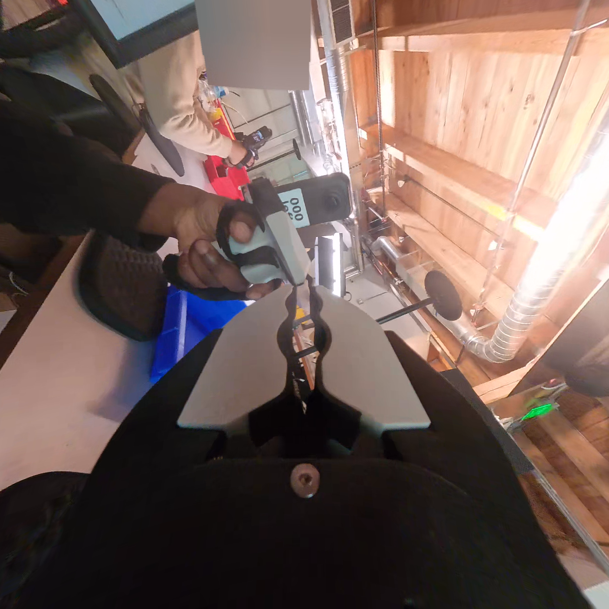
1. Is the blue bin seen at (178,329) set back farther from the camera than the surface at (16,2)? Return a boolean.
False
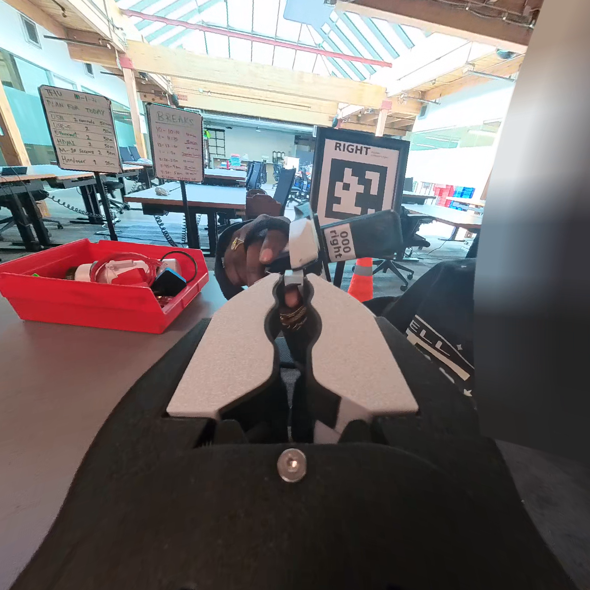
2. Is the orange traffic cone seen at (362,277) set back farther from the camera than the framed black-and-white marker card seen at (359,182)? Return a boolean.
True
